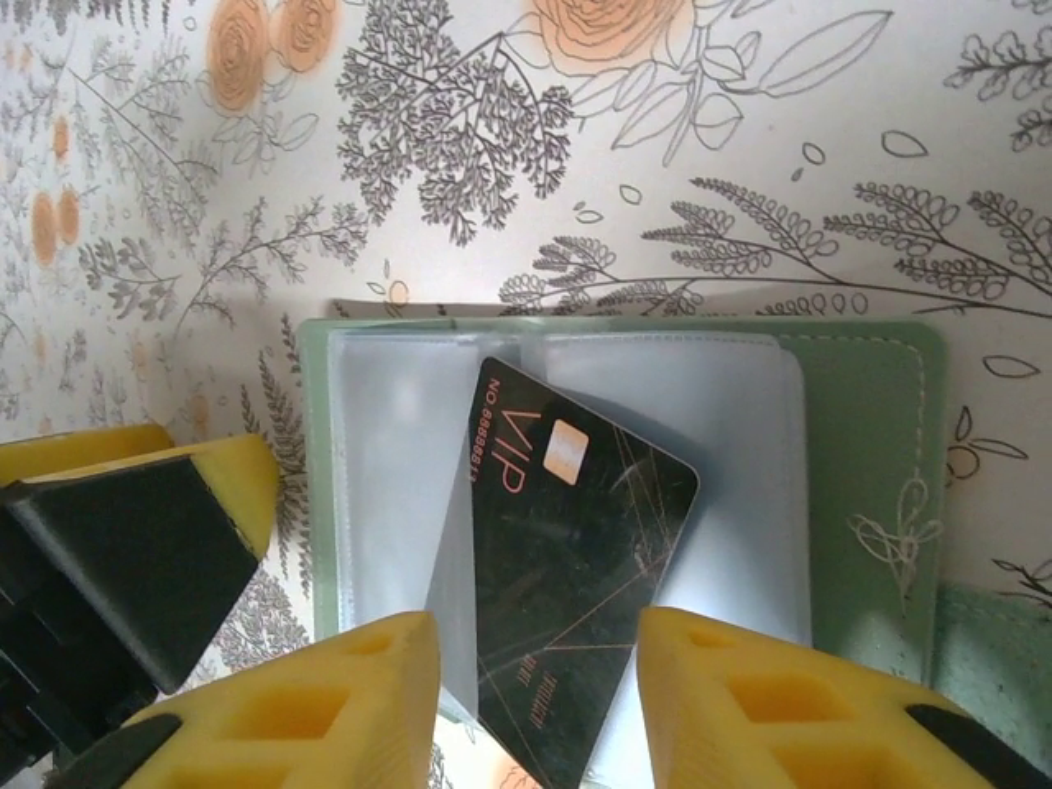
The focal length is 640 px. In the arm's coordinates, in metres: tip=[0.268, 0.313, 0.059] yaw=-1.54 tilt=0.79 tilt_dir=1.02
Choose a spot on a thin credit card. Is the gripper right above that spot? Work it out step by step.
Thin credit card: at (579, 502)
Going straight down, the gripper lands at: (655, 577)
Error right in the picture ≈ -0.017 m
Error up in the picture ≈ 0.013 m
Picture right, in the arm's axes = (cos(yaw), sin(yaw)) = (cos(-1.54), sin(-1.54)) = (0.031, -1.000)
Picture up, in the arm's axes = (-sin(yaw), cos(yaw)) = (1.000, 0.031)
Move = error right × picture right + error up × picture up = -0.017 × (0.031, -1.000) + 0.013 × (1.000, 0.031) = (0.012, 0.017) m
New position = tip + move = (0.268, 0.313) + (0.012, 0.017) = (0.280, 0.330) m
Length of the move = √(0.012² + 0.017²) = 0.021 m
Lined up (within 0.02 m)? 0.021 ≥ 0.02, so no
